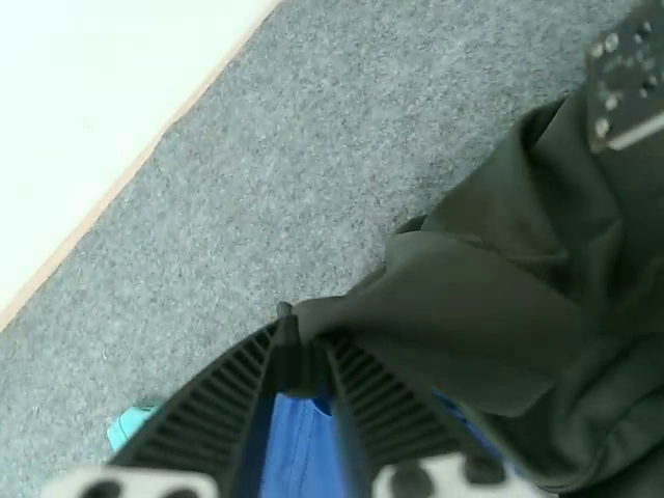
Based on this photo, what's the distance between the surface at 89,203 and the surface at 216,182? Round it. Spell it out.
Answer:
Sixteen centimetres
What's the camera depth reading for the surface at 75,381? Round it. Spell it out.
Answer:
Forty-four centimetres
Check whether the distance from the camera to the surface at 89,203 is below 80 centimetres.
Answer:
Yes
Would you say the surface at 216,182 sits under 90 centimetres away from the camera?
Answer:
Yes
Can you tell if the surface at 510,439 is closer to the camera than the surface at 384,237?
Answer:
Yes
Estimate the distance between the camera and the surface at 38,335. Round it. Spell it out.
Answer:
Forty-nine centimetres
